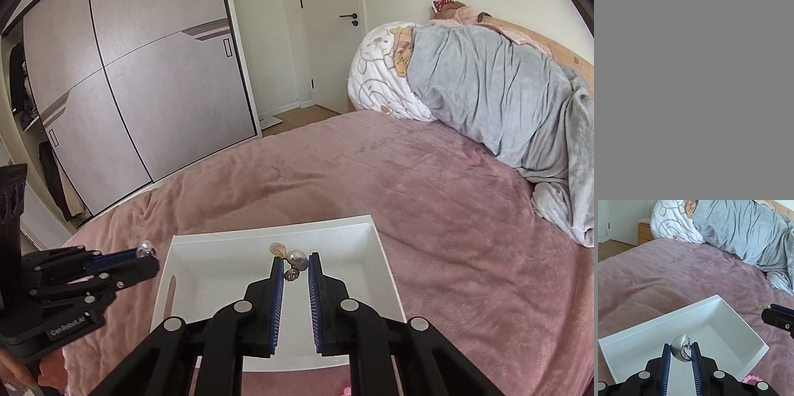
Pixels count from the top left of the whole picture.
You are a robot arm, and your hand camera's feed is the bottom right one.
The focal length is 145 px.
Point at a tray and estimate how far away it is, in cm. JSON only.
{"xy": [724, 319], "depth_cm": 36.0}
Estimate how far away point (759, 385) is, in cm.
6.1
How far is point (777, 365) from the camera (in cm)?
32.6
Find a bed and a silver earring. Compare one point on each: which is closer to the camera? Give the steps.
Bed: at (606, 302), depth ~ 37.2 cm
Silver earring: at (682, 351), depth ~ 11.3 cm
Comparison: 11.3 < 37.2
Closer to the camera: silver earring
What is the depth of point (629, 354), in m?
0.272
